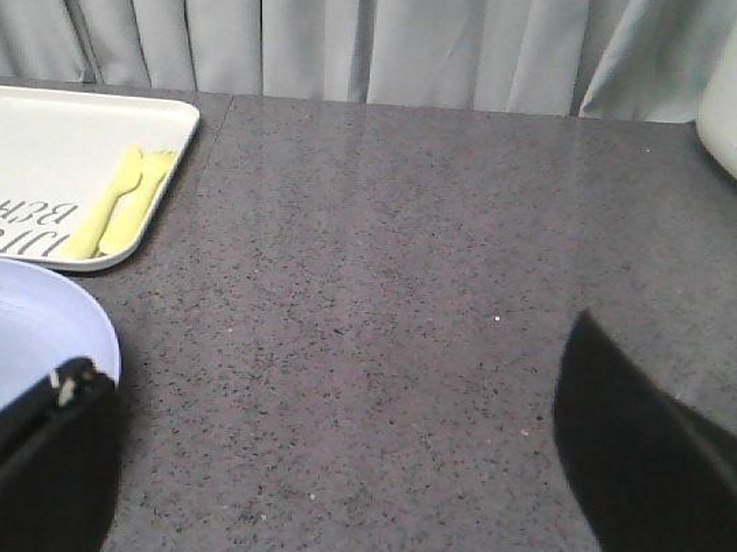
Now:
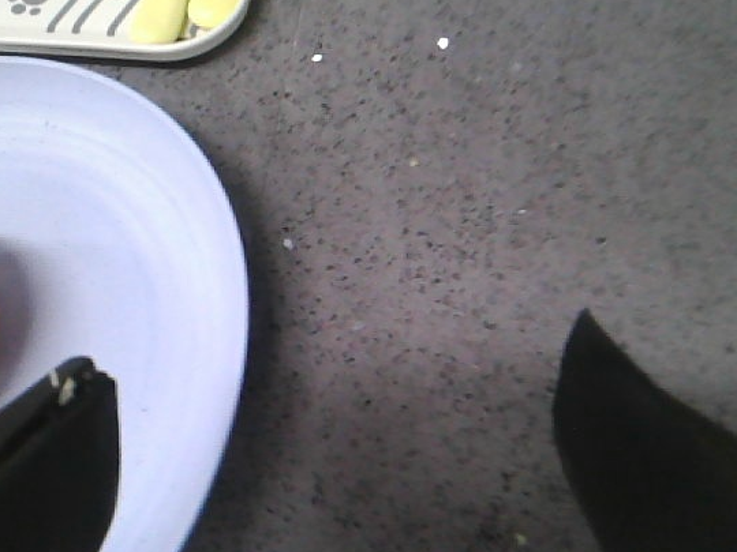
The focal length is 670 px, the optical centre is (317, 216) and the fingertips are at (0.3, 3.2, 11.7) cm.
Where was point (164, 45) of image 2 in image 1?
[81, 260]
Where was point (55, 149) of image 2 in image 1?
out of view
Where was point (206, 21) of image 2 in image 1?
[110, 250]
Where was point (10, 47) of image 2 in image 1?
out of view
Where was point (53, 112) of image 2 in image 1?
[3, 291]
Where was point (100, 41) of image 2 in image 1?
[36, 257]
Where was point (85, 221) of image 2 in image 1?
[13, 354]
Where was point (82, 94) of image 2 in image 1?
[26, 278]
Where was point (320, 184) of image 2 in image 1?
[170, 340]
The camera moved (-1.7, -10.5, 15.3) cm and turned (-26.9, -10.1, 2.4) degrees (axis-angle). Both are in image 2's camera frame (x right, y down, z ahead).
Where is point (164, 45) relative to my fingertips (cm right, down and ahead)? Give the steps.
Same point in image 1: (81, 260)
Lens distortion: small
Corrected for the turn = (81, 260) rotated by (26.9, 10.1, -2.4) degrees = (191, -57)
Parallax in y = -57 - 45 = -102 px
Pixels from centre = -57 - 216 = -273 px
Depth = (focal length * move down - pixels from centre * move ahead) / parallax = (670 * (-10.5) - (-273) * 15.3) / (-102) = (-7035 - (-4176.9)) / (-102) = -2858.1 / (-102) = 28.0 cm
Right of the camera = (x - centre x) * depth / focal length = (164 - 317) * 28.0 / 670 = -6.4 cm
Down from the camera = (y - centre y) * depth / focal length = (45 - 216) * 28.0 / 670 = -7.1 cm
Offset = (right, down, depth) - fingertips = (-6.4, -7.1, 28.0) - (0.3, 3.2, 11.7) = (-6.7, -10.3, 16.3) cm
Is that point where the fingertips would close? no
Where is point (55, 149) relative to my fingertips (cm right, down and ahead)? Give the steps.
Same point in image 1: out of view, so can't triangulate
Depth by eye: about 26.3 cm
Right of the camera = (x - centre x) * depth / focal length = (55 - 317) * 26.3 / 670 = -10.3 cm
Down from the camera = (y - centre y) * depth / focal length = (149 - 216) * 26.3 / 670 = -2.6 cm
Offset = (right, down, depth) - fingertips = (-10.3, -2.6, 26.3) - (0.3, 3.2, 11.7) = (-10.6, -5.8, 14.6) cm
Is that point where the fingertips would close? no
